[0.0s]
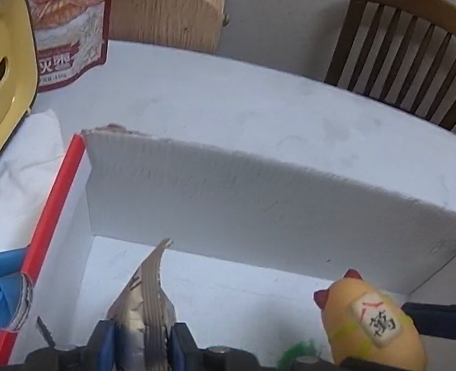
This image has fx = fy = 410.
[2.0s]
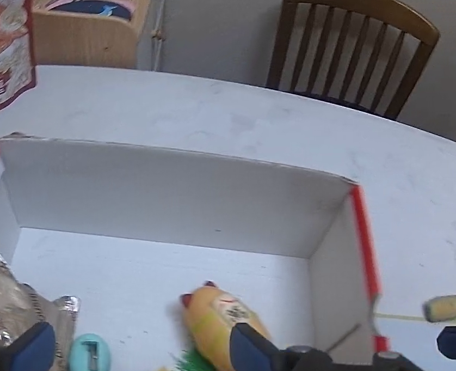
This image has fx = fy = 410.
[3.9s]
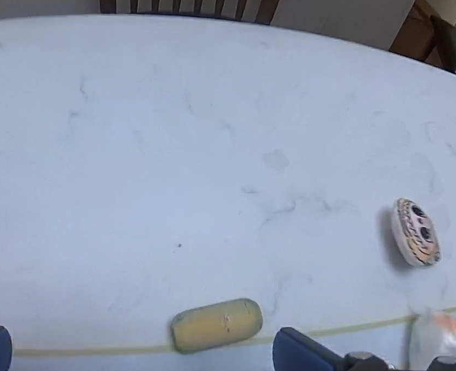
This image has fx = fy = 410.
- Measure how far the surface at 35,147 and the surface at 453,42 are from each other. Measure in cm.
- About 156.6cm
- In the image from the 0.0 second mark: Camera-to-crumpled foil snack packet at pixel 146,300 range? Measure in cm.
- About 14.1cm
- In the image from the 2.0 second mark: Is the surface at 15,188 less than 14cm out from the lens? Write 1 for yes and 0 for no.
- 0
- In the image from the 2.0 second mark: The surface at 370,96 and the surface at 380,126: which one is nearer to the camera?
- The surface at 380,126
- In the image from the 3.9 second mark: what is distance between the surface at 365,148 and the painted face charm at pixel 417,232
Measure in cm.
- About 10.4cm
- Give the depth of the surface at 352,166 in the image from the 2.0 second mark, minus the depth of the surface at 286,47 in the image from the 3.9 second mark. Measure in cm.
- 8.8cm
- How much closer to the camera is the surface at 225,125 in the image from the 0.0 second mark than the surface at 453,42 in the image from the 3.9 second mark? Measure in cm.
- 91.6cm
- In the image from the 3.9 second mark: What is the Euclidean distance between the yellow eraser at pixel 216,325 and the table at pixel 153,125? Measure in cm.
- About 15.9cm
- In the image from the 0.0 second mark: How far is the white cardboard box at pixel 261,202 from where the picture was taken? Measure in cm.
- About 26.1cm
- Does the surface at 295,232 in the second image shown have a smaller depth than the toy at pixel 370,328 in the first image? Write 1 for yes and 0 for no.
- 0
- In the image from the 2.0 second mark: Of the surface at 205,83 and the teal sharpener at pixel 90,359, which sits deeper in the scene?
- The surface at 205,83
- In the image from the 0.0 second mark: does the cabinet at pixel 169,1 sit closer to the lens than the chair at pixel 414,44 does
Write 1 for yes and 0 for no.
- 1
